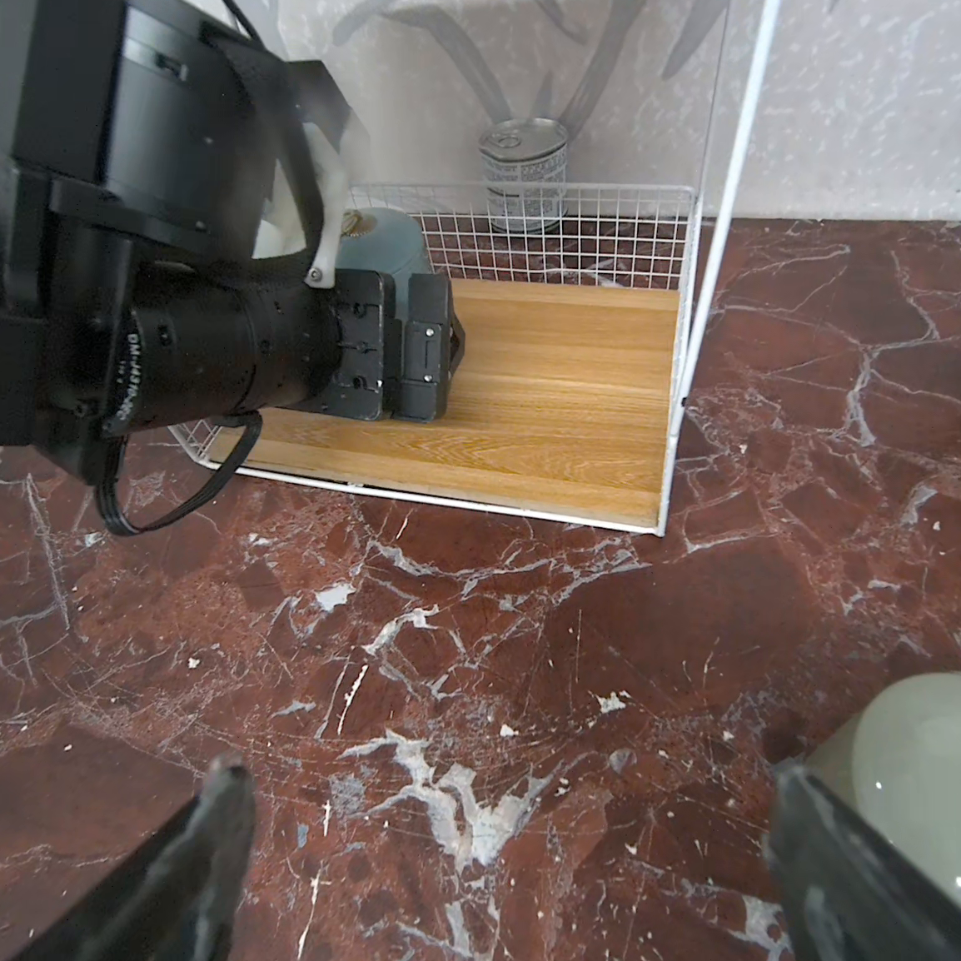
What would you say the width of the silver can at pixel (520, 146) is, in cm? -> 6.6cm
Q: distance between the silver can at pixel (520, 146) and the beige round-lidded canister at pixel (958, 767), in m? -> 0.463m
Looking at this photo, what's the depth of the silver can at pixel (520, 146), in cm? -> 46.3cm
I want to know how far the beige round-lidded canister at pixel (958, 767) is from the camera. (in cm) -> 15.9cm
